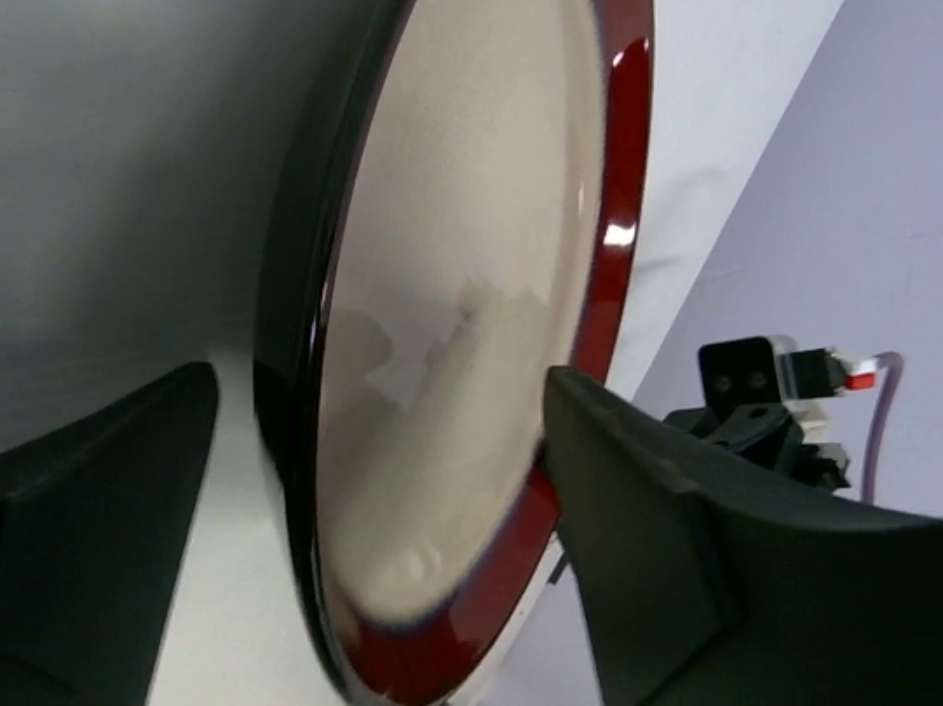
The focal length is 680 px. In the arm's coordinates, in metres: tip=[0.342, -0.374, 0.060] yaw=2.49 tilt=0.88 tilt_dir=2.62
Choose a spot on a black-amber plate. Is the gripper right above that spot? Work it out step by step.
Black-amber plate: at (455, 213)
Going straight down, the gripper lands at: (279, 308)
Offset right in the image ≈ 0.063 m
Offset up in the image ≈ -0.006 m (measured parallel to the ground, though from here the point appears above the landing spot)
Image right, in the arm's axes = (cos(yaw), sin(yaw)) = (cos(2.49), sin(2.49)) = (-0.795, 0.606)
Image up, in the arm's axes = (-sin(yaw), cos(yaw)) = (-0.606, -0.795)
Move = offset right × image right + offset up × image up = 0.063 × (-0.795, 0.606) + (-0.006) × (-0.606, -0.795) = (-0.046, 0.043) m
Target = tip + move = (0.342, -0.374) + (-0.046, 0.043) = (0.296, -0.331) m
Distance to move = √((-0.046)² + 0.043²) = 0.063 m
Lined up (within 0.02 m)? 0.063 ≥ 0.02, so no
